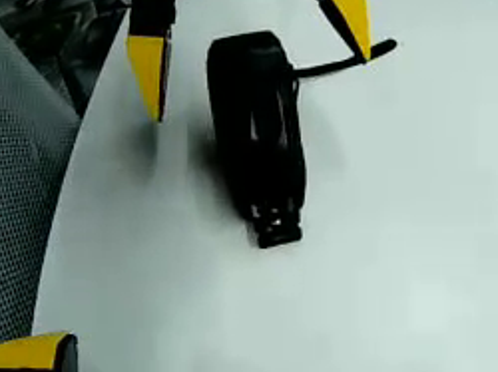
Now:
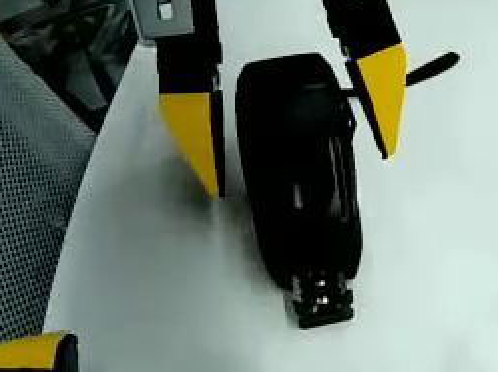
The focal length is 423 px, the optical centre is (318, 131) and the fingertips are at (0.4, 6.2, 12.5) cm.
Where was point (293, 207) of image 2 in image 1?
[251, 139]
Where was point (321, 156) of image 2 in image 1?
[272, 102]
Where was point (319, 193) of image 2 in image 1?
[271, 129]
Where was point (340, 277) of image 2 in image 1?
[290, 203]
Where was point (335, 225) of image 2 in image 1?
[285, 157]
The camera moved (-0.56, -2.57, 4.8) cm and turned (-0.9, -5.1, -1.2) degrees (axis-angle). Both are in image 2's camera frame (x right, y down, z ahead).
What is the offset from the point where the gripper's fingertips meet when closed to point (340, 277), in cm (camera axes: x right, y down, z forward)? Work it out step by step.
In image 1: (290, 203)
Lens distortion: too large to triangulate
Depth by eye ≈ 17.7 cm
Right of the camera ≈ 1.0 cm
Down from the camera ≈ 6.4 cm
Offset = (right, down, depth) - fingertips = (1.0, 6.4, 17.7) - (0.4, 6.2, 12.5) = (0.6, 0.2, 5.2) cm
If I closed now, would that point be between the fingertips? no
